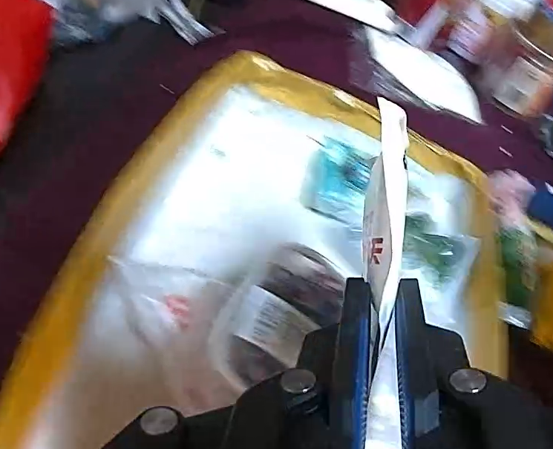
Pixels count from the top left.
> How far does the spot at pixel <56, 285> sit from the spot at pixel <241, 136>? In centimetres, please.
around 14.0 cm
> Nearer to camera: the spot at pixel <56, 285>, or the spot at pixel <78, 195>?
the spot at pixel <56, 285>
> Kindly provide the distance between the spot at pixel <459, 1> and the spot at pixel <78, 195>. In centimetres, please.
around 40.5 cm
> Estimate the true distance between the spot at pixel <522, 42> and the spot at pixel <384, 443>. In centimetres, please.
around 38.8 cm
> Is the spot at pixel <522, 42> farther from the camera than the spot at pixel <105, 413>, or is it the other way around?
the spot at pixel <522, 42>
